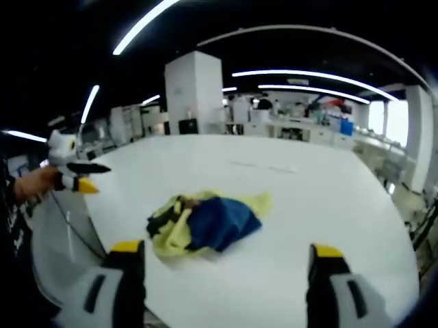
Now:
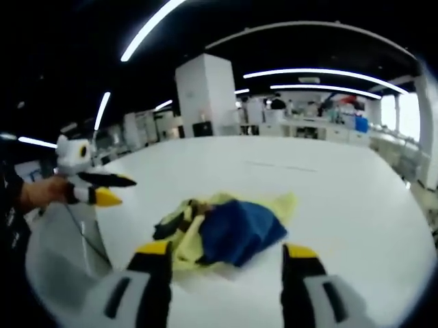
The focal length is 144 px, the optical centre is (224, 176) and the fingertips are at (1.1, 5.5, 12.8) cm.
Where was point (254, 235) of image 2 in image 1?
[233, 226]
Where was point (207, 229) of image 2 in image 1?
[194, 220]
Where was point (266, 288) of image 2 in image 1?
[244, 271]
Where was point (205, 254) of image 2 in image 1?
[193, 241]
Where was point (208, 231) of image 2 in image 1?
[195, 222]
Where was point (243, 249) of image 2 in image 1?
[223, 238]
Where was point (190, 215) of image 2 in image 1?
[179, 209]
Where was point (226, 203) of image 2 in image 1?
[210, 200]
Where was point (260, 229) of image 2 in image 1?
[238, 222]
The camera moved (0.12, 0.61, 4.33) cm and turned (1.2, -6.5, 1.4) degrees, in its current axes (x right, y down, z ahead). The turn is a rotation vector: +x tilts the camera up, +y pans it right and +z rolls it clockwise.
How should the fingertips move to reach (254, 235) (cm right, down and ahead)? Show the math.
Match in image 1: (233, 226)
Lens distortion: small
Without the rotation = (233, 226) rotated by (-1.2, 6.5, -1.4) degrees = (251, 230)
Shift in y = 230 - 235 = -5 px, too small to triangulate
Depth: about 18.8 cm
Right of the camera: about 4.3 cm
Down from the camera: about 8.2 cm
From the fingertips = (right, down, depth) - fingertips = (4.3, 8.2, 18.8) - (1.1, 5.5, 12.8) = (3.2, 2.7, 6.0) cm
If I closed now, would that point be between the fingertips? no
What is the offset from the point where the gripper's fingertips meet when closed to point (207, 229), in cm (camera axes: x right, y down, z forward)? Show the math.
Match in image 1: (194, 220)
Lens distortion: small
Without the rotation = (194, 220) rotated by (-1.2, 6.5, -1.4) degrees = (212, 223)
Shift in y = 223 - 229 = -6 px, too small to triangulate
Depth: about 20.1 cm
Right of the camera: about -2.5 cm
Down from the camera: about 7.7 cm
From the fingertips = (right, down, depth) - fingertips = (-2.5, 7.7, 20.1) - (1.1, 5.5, 12.8) = (-3.6, 2.2, 7.3) cm
If I closed now, would that point be between the fingertips? no
